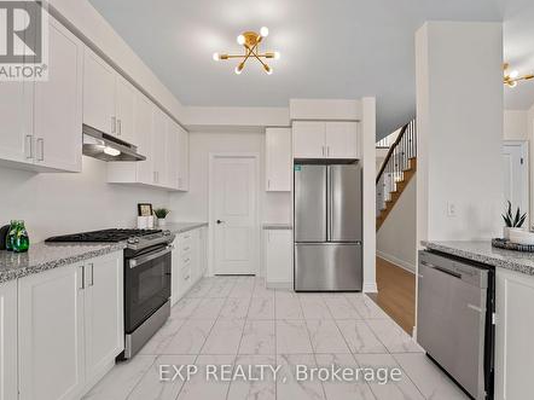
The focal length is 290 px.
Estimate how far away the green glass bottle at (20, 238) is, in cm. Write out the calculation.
Endpoints: (21, 220), (21, 252)
True size ≈ 19.4 cm
Apparent size = 252 − 220 = 32 px
Depth = focal length × true size / apparent size = 290 × 19.4 / 32 = 175.8 cm
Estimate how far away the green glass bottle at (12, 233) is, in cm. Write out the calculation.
Endpoints: (14, 220), (8, 250)
True size ≈ 18.8 cm
Apparent size = √((14 − 8)² + (250 − 220)²) = 31 px
Depth = focal length × true size / apparent size = 290 × 18.8 / 31 = 175.9 cm
